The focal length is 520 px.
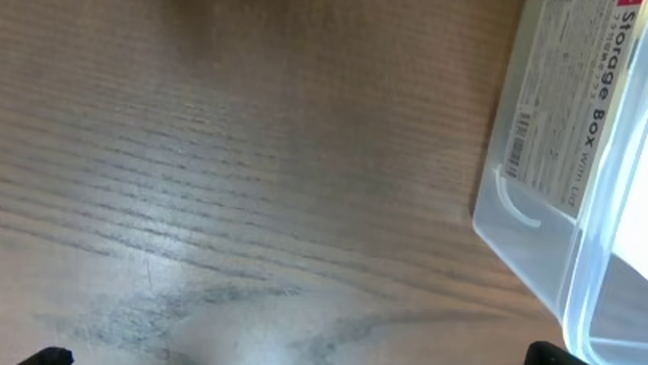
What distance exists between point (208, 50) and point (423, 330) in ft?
0.57

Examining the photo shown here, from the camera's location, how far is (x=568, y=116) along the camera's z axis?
7.40 inches

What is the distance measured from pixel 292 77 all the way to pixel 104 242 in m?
0.11

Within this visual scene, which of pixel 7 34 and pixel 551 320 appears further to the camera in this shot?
pixel 551 320

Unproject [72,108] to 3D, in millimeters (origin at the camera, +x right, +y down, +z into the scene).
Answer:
(-107, -32, 214)

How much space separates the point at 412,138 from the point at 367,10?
0.06m

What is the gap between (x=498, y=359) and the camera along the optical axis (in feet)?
0.93

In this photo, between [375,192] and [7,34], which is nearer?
[7,34]

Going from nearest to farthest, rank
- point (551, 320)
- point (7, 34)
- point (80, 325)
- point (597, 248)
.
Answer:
1. point (597, 248)
2. point (7, 34)
3. point (80, 325)
4. point (551, 320)

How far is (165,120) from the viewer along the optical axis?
222mm

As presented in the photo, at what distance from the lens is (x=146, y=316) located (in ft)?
0.80

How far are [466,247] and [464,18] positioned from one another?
10.8cm

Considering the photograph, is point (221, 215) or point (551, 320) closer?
point (221, 215)

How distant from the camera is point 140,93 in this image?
0.712 ft

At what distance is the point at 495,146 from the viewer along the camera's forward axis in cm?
25.0

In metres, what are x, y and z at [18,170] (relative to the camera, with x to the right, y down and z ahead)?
(-0.133, -0.005, 0.216)

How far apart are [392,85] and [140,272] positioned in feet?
0.47

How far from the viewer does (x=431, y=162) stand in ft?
0.81

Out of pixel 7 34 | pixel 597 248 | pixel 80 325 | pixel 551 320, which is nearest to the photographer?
pixel 597 248

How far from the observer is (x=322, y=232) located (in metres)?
0.25

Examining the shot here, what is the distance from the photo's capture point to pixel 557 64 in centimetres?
20.3

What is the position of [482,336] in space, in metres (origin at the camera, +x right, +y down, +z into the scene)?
(0.083, 0.081, 0.278)
